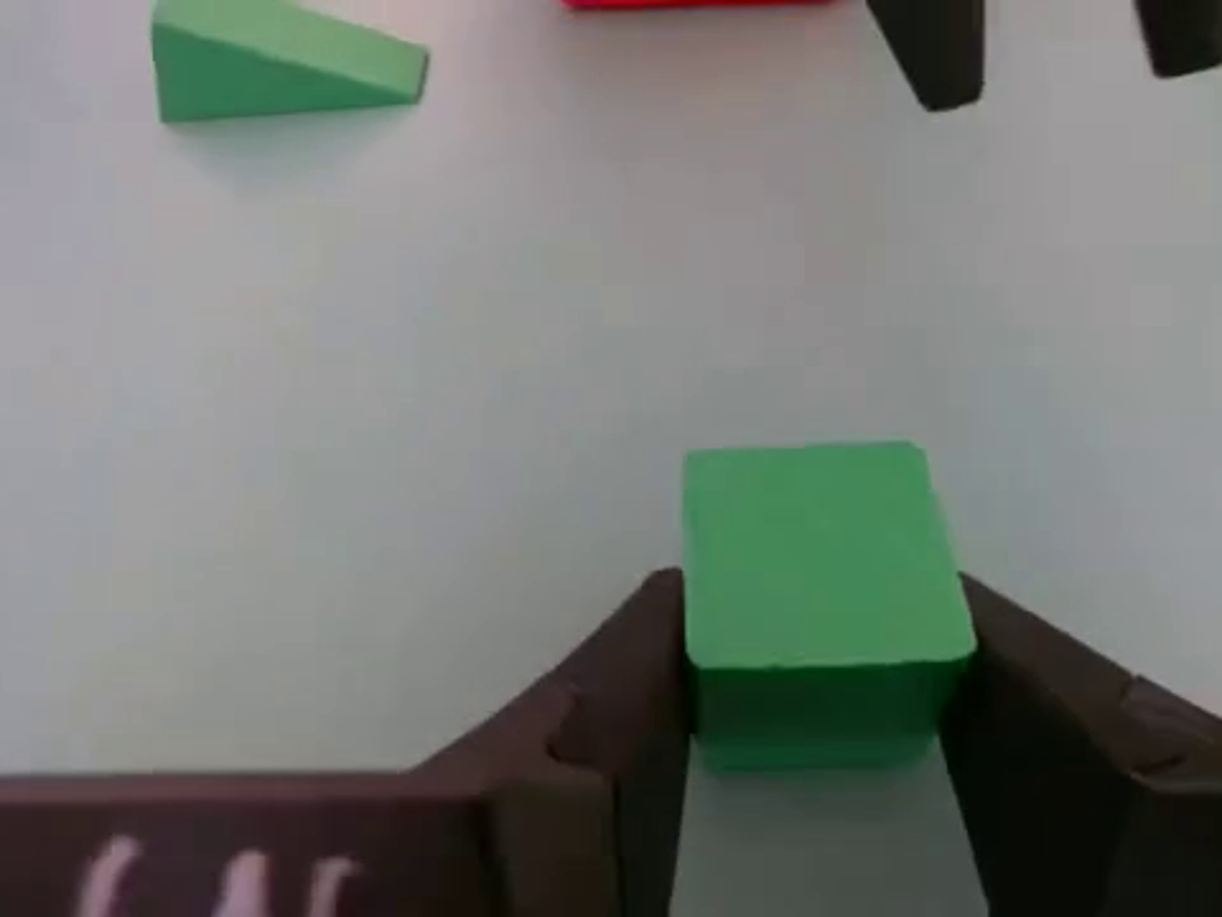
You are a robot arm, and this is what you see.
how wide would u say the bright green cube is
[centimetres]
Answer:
3.0
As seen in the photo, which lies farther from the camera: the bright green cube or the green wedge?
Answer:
green wedge
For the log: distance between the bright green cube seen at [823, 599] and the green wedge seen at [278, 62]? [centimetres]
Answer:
19.4
